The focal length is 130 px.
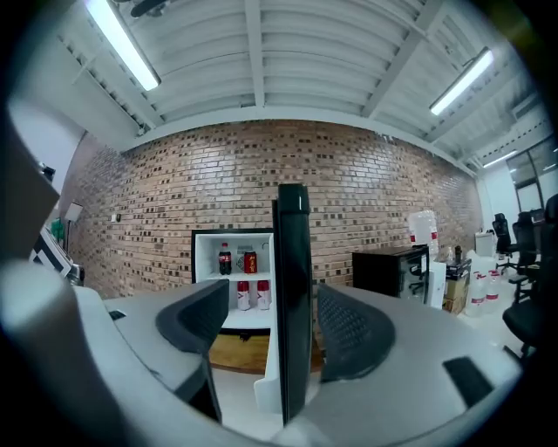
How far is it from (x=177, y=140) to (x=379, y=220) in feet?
7.96

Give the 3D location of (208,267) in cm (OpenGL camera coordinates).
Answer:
(-34.3, -25.6, -60.4)

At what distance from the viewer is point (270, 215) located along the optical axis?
1102 mm

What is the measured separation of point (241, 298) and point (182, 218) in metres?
0.92

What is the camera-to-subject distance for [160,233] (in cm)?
104.7

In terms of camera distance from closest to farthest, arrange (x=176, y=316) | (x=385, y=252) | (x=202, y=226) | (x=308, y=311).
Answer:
(x=176, y=316)
(x=308, y=311)
(x=385, y=252)
(x=202, y=226)

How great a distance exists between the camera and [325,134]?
1.27 m

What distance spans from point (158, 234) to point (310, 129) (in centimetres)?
194.3

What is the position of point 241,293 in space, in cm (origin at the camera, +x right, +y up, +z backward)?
(-18.6, -40.5, -62.8)

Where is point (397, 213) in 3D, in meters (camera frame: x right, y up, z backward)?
(1.324, 0.043, -1.142)

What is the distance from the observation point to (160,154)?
47.24 inches

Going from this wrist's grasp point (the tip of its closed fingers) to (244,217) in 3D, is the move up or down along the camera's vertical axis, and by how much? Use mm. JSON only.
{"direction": "up", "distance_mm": 50}

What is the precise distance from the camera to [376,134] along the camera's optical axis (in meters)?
1.32

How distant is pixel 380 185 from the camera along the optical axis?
1189mm

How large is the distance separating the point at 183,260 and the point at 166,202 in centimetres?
60.9

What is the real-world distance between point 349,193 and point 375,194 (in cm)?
33.0

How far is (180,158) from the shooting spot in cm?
118.7

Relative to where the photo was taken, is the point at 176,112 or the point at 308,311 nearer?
the point at 308,311

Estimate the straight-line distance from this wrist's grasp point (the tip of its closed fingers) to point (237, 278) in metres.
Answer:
0.54

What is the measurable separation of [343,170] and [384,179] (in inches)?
21.48

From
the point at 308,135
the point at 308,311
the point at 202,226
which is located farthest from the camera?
the point at 308,135

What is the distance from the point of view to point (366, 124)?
52.50 inches

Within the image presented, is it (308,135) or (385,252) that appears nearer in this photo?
(385,252)

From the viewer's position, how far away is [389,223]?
1119 mm

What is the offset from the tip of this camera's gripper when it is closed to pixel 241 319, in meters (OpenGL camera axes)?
(-0.159, -0.440, -0.427)

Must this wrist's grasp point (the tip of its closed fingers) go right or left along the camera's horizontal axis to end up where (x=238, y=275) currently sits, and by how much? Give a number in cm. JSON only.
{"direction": "left", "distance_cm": 18.0}
